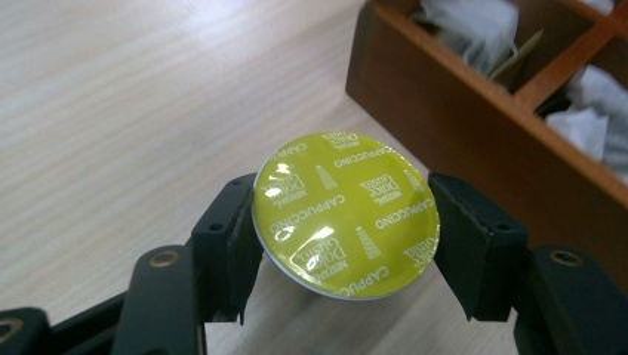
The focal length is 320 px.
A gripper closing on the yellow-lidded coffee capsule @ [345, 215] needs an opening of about 4.7 cm.
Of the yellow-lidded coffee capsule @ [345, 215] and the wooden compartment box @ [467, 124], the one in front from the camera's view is the yellow-lidded coffee capsule.
